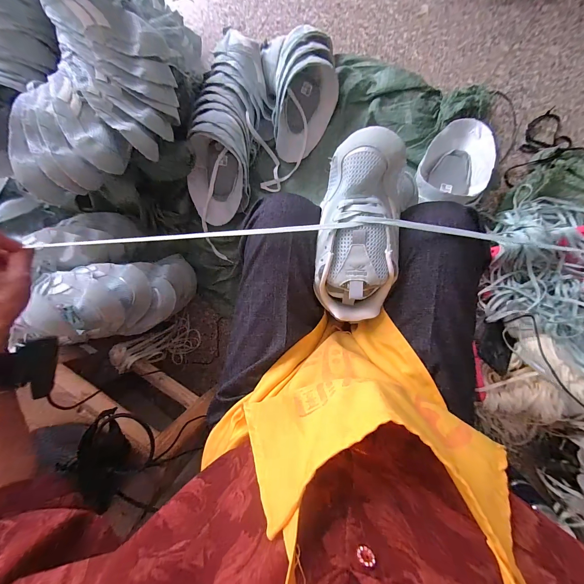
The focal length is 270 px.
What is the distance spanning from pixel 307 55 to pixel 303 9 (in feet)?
0.90

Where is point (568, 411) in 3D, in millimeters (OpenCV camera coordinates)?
(576, 248, 563)

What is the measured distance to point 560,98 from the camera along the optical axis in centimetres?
66.7

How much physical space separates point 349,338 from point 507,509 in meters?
0.23

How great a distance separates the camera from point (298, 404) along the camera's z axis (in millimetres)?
282

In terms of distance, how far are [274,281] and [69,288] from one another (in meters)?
0.46

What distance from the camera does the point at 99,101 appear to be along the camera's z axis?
496 millimetres

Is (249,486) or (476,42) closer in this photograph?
(249,486)

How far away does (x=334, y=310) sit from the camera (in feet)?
1.22

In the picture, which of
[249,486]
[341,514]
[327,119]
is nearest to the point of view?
[341,514]

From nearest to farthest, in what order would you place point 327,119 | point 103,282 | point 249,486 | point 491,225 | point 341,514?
1. point 341,514
2. point 249,486
3. point 103,282
4. point 491,225
5. point 327,119

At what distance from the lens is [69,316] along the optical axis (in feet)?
1.76

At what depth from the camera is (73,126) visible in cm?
48.4

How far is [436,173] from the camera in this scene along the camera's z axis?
2.194ft

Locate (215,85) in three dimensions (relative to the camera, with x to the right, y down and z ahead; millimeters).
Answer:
(-192, -519, 681)

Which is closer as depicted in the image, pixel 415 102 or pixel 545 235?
pixel 545 235

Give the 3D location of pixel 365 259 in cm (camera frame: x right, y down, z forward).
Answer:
(8.8, -3.9, 32.4)

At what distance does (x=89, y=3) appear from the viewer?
1.505 ft

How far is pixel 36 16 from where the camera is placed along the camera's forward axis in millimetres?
495

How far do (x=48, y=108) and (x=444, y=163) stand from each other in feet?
2.72

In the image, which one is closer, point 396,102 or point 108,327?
point 108,327

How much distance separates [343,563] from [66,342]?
608 millimetres

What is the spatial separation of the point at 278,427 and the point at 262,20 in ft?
3.48
